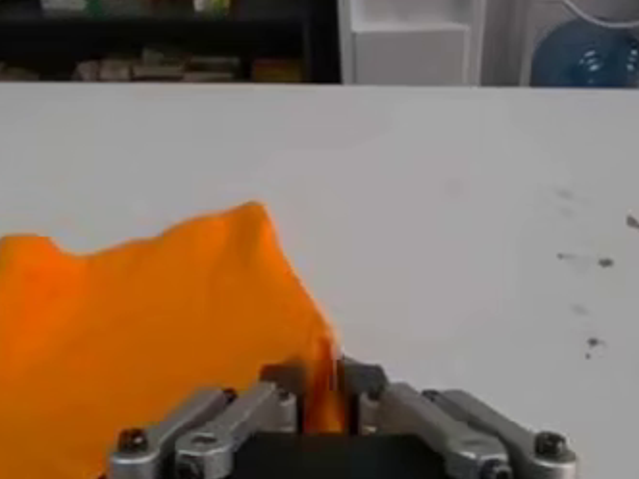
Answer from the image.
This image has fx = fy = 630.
Operator: what depth is the surface at (237, 327) at
Robot: 26.4 centimetres.
Operator: Find the distance between the surface at (387, 4) and the surface at (541, 189).
Robot: 111.1 centimetres.
Operator: Distance of the surface at (97, 131) from the lens?
Robot: 38.3 centimetres.
